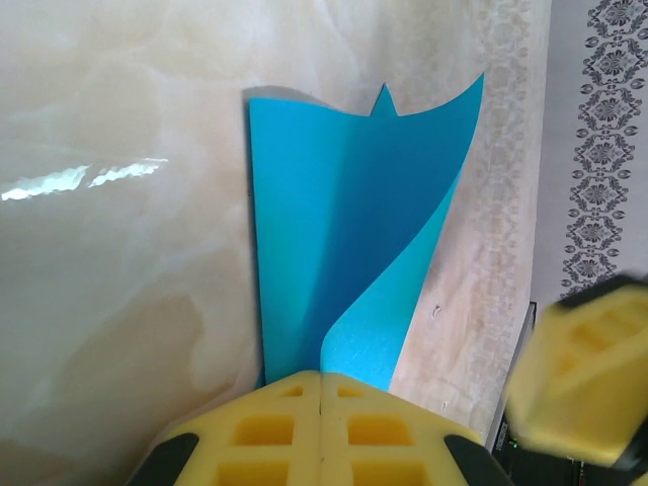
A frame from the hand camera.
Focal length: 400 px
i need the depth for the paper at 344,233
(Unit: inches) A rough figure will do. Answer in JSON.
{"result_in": 4}
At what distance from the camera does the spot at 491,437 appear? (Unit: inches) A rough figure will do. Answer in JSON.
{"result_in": 16}
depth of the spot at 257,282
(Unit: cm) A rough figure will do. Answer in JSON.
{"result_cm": 9}
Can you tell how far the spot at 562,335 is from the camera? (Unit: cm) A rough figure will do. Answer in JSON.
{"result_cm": 10}
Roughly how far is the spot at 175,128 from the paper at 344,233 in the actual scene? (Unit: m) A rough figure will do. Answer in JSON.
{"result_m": 0.05}
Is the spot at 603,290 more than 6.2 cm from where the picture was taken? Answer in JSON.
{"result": true}
